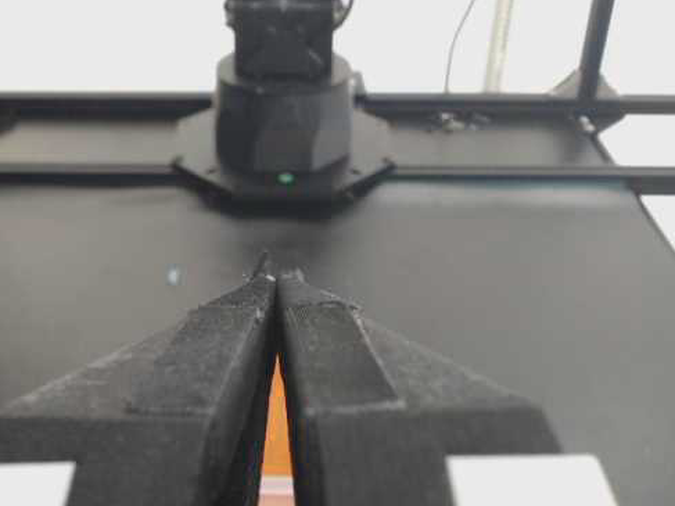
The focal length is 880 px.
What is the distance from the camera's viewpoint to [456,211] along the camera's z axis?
0.808 meters

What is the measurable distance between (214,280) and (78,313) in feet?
0.355

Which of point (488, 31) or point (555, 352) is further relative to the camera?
point (488, 31)

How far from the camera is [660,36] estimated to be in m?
1.246

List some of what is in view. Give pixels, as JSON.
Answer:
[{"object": "orange towel", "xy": [273, 416]}]

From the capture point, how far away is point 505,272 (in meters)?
0.720

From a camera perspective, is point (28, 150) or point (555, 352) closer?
point (555, 352)

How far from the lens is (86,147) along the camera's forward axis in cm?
90.7

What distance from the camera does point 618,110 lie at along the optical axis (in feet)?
3.392

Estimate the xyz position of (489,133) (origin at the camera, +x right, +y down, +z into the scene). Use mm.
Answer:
(167, -131, 977)

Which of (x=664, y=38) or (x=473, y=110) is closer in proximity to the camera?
(x=473, y=110)

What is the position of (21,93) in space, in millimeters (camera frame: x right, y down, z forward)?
(-361, -183, 993)

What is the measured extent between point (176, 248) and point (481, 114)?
0.448m

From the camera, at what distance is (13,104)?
3.241ft

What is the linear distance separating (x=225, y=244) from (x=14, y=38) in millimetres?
736

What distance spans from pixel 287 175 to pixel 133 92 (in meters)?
0.303

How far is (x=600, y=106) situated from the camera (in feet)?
3.387

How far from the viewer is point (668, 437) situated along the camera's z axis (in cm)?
55.7
